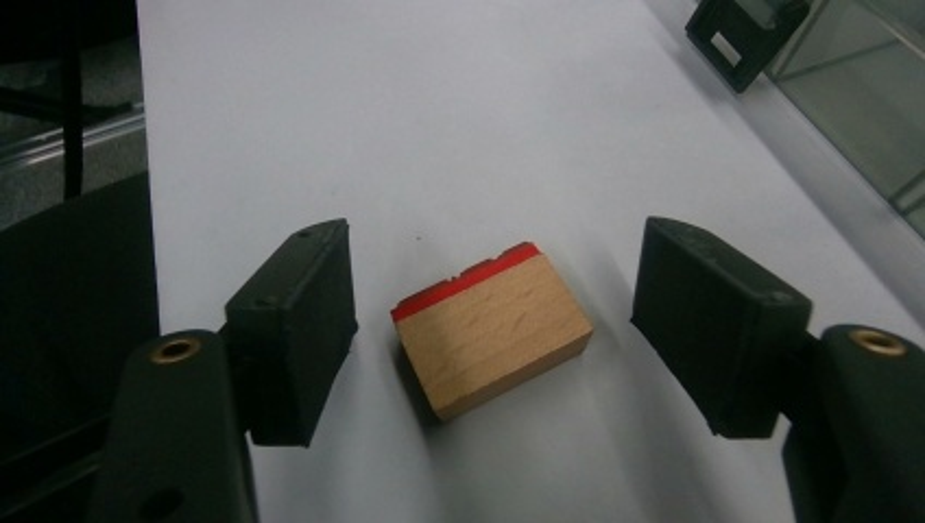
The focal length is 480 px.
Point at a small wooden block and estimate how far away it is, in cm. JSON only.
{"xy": [491, 327], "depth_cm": 9.4}
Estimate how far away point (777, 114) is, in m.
0.131
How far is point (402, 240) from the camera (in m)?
0.122
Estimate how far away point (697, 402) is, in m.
0.075
